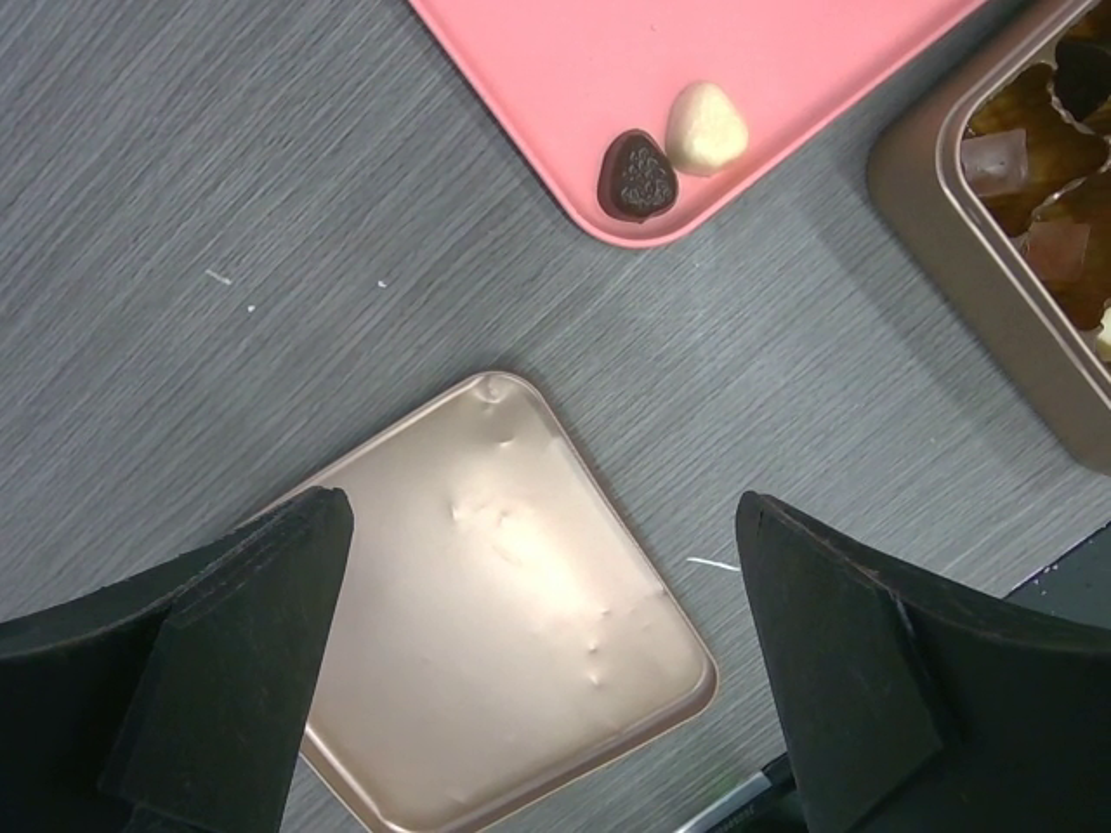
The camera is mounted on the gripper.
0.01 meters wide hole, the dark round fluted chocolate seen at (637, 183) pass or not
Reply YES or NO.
NO
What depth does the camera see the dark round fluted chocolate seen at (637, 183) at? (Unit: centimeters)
25.1
